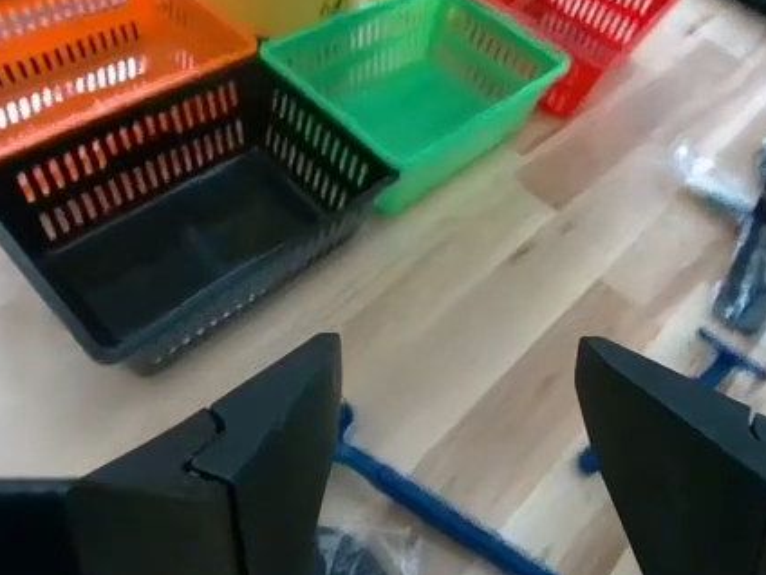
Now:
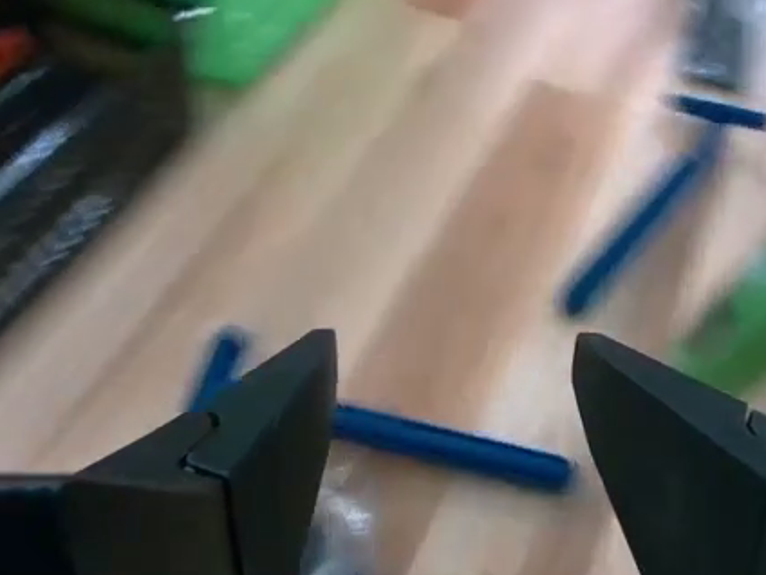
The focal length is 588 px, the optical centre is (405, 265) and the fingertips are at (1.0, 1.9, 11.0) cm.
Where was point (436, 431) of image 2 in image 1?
[468, 521]
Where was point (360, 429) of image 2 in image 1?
[414, 501]
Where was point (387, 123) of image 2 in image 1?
[485, 279]
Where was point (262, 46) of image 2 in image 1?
[412, 192]
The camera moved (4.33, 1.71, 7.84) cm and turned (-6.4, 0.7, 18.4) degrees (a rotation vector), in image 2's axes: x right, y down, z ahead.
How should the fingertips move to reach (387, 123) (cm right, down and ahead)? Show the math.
In image 1: (485, 279)
Lens distortion: small
Without the rotation = (485, 279) rotated by (6.4, -0.7, -18.4) degrees = (468, 189)
Disparity in x = 468 − 387 = 81 px
Pixels from centre = 468 − 405 = 63 px
Depth = (focal length × move right − pixels from centre × move ahead) ÷ disparity = (588 × 4.33 − 63 × 7.84) ÷ 81 = (2546.04 − 493.92) ÷ 81 = 2052.12 ÷ 81 = 25.3 cm
Right of the camera = (x − centre x) × depth ÷ focal length = (387 − 405) × 25.3 ÷ 588 = -0.8 cm
Down from the camera = (y − centre y) × depth ÷ focal length = (123 − 265) × 25.3 ÷ 588 = -6.1 cm
From the fingertips = (right, down, depth) − fingertips = (-0.8, -6.1, 25.3) − (1.0, 1.9, 11.0) = (-1.8, -8.0, 14.3) cm
Is that point where the fingertips would close? no
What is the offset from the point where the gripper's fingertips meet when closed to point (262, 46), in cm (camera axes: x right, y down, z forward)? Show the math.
In image 1: (412, 192)
Lens distortion: small
Without the rotation = (412, 192) rotated by (6.4, -0.7, -18.4) degrees = (371, 128)
Disparity in x = 371 − 262 = 109 px
Pixels from centre = 371 − 405 = -34 px
Depth = (focal length × move right − pixels from centre × move ahead) ÷ disparity = (588 × 4.33 − (-34) × 7.84) ÷ 109 = (2546.04 − (-266.56)) ÷ 109 = 2812.6 ÷ 109 = 25.8 cm
Right of the camera = (x − centre x) × depth ÷ focal length = (262 − 405) × 25.8 ÷ 588 = -6.3 cm
Down from the camera = (y − centre y) × depth ÷ focal length = (46 − 265) × 25.8 ÷ 588 = -9.6 cm
From the fingertips = (right, down, depth) − fingertips = (-6.3, -9.6, 25.8) − (1.0, 1.9, 11.0) = (-7.3, -11.5, 14.8) cm
Is that point where the fingertips would close? no
